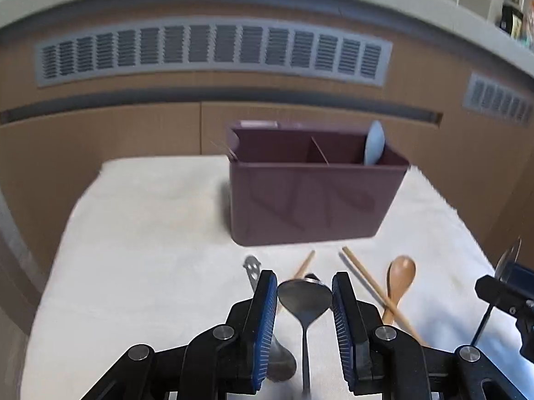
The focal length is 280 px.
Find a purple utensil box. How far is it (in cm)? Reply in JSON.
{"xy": [300, 182], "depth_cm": 25.5}
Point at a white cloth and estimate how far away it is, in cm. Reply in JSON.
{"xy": [147, 267], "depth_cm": 24.7}
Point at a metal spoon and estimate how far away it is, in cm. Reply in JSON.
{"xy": [307, 298], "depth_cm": 14.0}
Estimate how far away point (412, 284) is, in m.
0.285
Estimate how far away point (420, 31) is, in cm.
37.3
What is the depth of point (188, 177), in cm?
37.7
